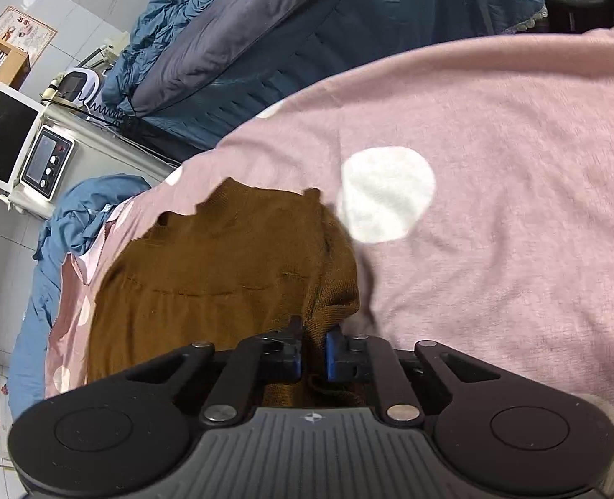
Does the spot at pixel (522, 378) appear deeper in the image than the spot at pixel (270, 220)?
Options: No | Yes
No
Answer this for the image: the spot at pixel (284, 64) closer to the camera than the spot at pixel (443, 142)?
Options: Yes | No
No
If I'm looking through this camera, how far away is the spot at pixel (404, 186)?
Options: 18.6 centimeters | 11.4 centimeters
18.6 centimeters
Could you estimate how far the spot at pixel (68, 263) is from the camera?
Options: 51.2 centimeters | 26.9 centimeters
51.2 centimeters
